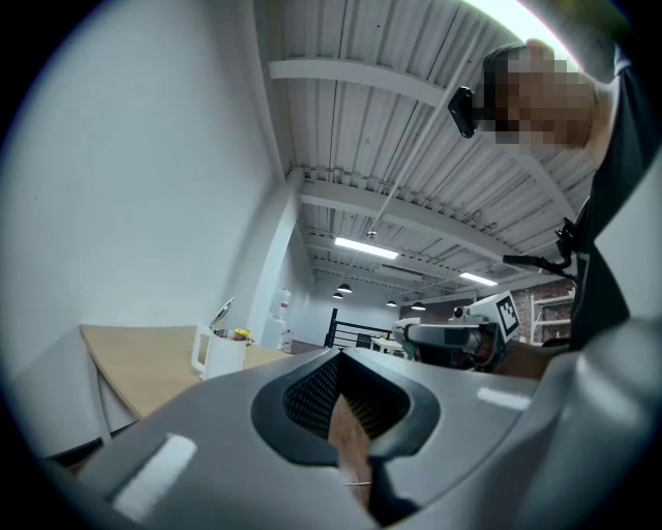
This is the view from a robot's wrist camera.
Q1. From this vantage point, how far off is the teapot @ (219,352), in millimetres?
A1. ~476 mm

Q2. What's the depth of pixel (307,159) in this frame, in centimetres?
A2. ~197.9 cm

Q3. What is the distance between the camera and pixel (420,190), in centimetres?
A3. ~204.5 cm

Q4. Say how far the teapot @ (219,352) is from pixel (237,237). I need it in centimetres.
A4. ~124.4 cm

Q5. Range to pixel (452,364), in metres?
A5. ~0.172 m

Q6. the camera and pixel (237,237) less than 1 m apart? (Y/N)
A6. N

